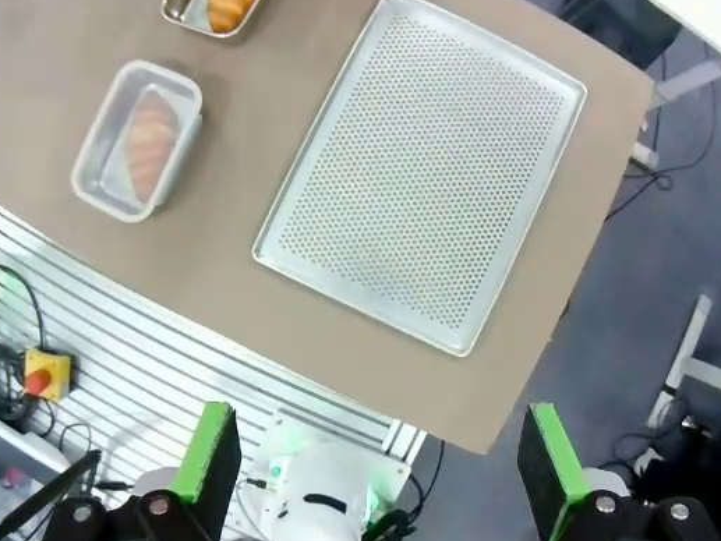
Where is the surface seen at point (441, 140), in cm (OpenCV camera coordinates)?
(10.3, -16.8, 63.0)

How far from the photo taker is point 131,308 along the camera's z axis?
78.0cm

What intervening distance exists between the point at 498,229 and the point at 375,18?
1.067ft

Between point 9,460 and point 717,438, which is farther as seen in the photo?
point 717,438

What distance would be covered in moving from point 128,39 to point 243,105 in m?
0.214

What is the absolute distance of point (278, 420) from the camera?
30.85 inches

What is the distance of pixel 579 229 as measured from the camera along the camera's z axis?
25.07 inches

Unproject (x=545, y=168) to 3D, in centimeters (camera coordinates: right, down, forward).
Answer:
(24.4, -13.6, 62.8)

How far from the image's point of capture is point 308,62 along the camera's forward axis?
62.6 cm

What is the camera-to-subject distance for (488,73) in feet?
2.051

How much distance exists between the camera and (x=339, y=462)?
2.401 ft

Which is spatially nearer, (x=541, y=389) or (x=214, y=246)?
(x=214, y=246)

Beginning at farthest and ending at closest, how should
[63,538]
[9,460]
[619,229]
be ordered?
1. [619,229]
2. [9,460]
3. [63,538]

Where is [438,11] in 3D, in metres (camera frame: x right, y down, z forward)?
(0.102, -0.347, 0.612)

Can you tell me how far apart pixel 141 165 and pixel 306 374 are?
34.7 centimetres

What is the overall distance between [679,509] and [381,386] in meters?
0.574

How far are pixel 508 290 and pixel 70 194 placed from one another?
621 millimetres

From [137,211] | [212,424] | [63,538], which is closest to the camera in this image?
[63,538]

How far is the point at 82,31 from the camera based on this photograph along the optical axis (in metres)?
0.622

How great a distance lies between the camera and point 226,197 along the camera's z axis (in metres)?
0.635

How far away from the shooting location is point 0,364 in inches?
30.71

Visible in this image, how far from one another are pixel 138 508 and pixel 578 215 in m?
0.656

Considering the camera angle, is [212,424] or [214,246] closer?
[212,424]
